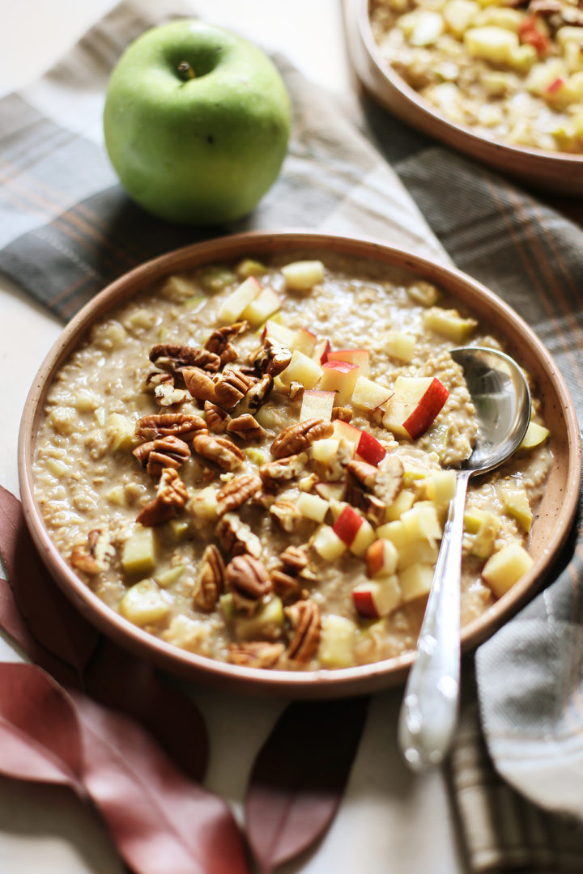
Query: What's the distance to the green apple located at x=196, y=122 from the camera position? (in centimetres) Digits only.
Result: 44.6
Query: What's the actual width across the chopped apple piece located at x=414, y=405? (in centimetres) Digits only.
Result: 1.7
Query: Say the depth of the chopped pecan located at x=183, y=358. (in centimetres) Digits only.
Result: 42.2
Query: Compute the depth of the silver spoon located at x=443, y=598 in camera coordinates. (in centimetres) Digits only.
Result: 36.5
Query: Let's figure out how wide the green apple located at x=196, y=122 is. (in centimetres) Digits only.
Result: 7.3
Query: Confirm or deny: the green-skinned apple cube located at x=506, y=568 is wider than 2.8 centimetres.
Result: No.
